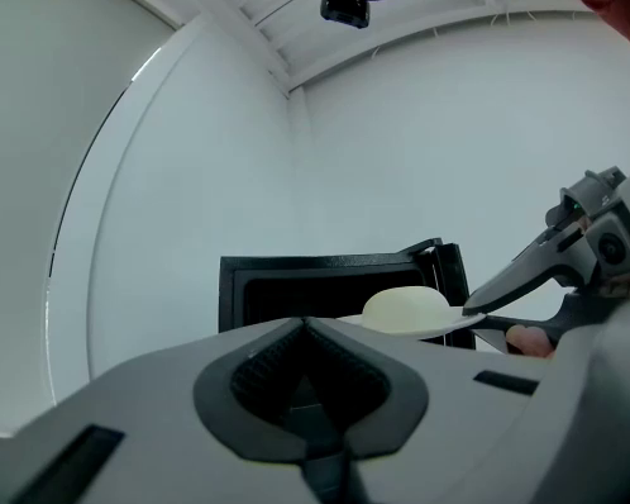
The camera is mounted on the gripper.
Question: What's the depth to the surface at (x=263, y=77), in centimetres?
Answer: 95.5cm.

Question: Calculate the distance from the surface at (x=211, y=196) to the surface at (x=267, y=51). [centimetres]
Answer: 138.1cm.

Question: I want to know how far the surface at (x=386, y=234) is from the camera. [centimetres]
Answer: 103.3cm.

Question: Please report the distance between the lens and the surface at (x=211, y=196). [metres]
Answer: 0.626m.

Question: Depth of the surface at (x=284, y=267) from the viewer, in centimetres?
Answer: 30.2cm.

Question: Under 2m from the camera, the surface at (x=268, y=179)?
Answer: Yes.

